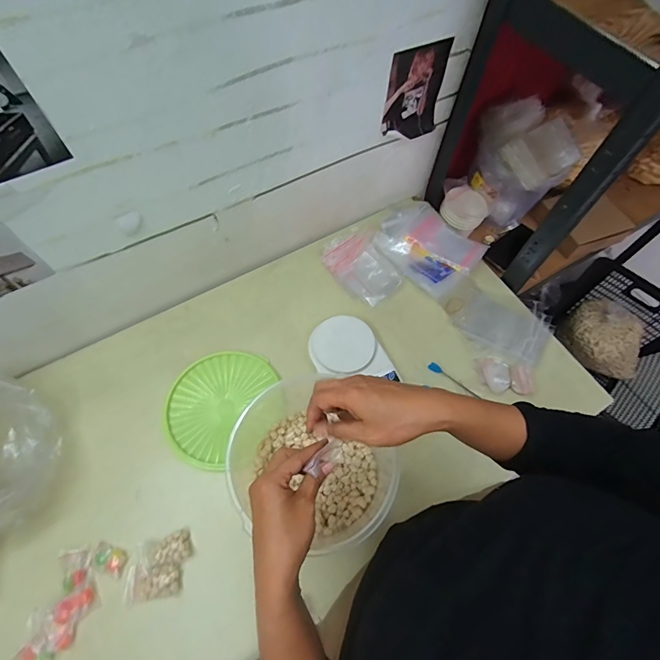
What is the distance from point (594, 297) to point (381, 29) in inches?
55.12

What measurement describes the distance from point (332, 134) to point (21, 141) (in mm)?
432

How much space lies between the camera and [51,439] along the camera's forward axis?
0.631 meters

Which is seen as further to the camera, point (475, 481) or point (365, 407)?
point (475, 481)

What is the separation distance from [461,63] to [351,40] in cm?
24.7

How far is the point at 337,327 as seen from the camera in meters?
0.728

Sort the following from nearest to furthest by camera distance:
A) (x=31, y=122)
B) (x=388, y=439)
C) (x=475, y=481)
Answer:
(x=388, y=439) < (x=31, y=122) < (x=475, y=481)

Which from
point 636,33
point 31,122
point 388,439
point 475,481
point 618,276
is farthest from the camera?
point 618,276

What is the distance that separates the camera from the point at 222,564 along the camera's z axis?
0.588 metres

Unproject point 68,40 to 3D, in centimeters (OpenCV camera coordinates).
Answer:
(-26.0, -28.7, 37.5)

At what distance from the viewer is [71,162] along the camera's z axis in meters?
0.463

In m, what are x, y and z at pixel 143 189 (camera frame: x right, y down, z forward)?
(-0.267, -0.201, 0.542)

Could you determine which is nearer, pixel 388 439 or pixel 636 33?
pixel 388 439

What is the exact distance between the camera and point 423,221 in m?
0.837

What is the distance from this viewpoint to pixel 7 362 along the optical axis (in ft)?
2.094

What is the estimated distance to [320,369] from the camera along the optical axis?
692 mm

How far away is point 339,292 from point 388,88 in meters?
0.369

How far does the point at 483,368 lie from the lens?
0.718 metres

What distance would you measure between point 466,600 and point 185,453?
0.511 m

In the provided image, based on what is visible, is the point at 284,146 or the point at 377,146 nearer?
the point at 284,146

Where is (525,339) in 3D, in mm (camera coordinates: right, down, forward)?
(385, 18, 742)

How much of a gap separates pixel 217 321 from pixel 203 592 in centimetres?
45.7

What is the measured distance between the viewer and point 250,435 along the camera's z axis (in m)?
0.669
